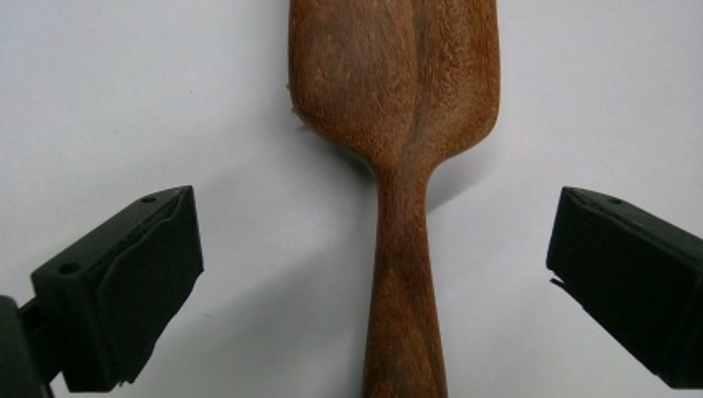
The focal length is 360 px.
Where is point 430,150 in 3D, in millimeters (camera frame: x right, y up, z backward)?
(29, 17, -127)

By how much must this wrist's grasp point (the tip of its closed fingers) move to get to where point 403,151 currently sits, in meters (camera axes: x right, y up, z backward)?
(0.008, 0.023, -0.013)

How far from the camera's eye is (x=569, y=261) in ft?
0.283

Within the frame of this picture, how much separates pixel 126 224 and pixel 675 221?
0.759ft

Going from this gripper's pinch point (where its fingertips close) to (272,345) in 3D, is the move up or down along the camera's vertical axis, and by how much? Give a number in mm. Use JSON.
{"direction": "down", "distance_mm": 47}

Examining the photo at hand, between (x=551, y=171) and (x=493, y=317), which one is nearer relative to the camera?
(x=493, y=317)

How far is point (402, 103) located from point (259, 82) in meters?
0.067

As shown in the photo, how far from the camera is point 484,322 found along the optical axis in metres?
0.147

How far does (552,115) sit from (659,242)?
5.27 inches

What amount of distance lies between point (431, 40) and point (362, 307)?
10.3 centimetres

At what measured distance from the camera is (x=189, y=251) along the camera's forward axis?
8.5 centimetres

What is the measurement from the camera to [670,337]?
0.206 feet

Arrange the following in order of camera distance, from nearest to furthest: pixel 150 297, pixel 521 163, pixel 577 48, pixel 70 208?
pixel 150 297, pixel 70 208, pixel 521 163, pixel 577 48

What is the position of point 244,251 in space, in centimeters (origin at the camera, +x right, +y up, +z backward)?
(-4.0, -2.0, -13.6)

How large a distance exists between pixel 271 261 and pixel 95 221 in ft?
0.211

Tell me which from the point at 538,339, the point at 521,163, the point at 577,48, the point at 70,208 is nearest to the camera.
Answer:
the point at 70,208

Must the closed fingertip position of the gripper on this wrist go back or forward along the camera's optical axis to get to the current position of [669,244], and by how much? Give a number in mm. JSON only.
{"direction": "back", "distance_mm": 49}

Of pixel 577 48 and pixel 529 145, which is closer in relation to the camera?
pixel 529 145

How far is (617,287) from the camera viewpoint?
0.073 metres

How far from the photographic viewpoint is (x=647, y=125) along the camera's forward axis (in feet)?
0.622

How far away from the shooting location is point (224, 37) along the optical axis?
0.515 feet

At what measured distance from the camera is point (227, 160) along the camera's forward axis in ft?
0.472

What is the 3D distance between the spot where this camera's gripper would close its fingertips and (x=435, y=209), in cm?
5.0

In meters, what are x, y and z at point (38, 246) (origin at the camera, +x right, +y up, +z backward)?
(-0.108, -0.017, -0.123)

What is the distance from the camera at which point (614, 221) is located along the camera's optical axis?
0.073 meters

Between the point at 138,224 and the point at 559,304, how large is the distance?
0.162m
